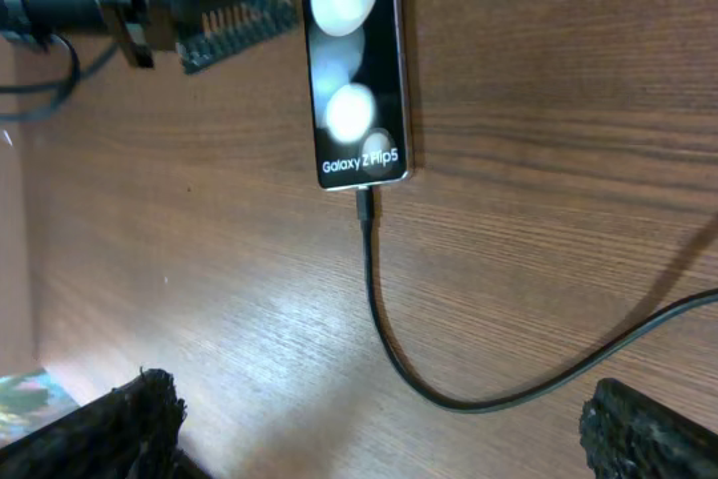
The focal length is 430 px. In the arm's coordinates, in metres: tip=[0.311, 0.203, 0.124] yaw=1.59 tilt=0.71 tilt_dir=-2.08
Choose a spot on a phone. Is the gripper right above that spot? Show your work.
Phone: pixel (354, 27)
Going straight down, the gripper lands at: (559, 292)
Error right in the picture ≈ -0.120 m
Error up in the picture ≈ 0.144 m
Picture right, in the arm's axes = (cos(yaw), sin(yaw)) = (cos(1.59), sin(1.59)) = (-0.019, 1.000)
Picture up, in the arm's axes = (-sin(yaw), cos(yaw)) = (-1.000, -0.019)
Move = error right × picture right + error up × picture up = -0.120 × (-0.019, 1.000) + 0.144 × (-1.000, -0.019) = (-0.142, -0.123) m
Target = tip + move = (0.311, 0.203) + (-0.142, -0.123) = (0.169, 0.080) m
Distance to move = √((-0.142)² + (-0.123)²) = 0.188 m
Lined up (within 0.02 m)? 0.188 ≥ 0.02, so no
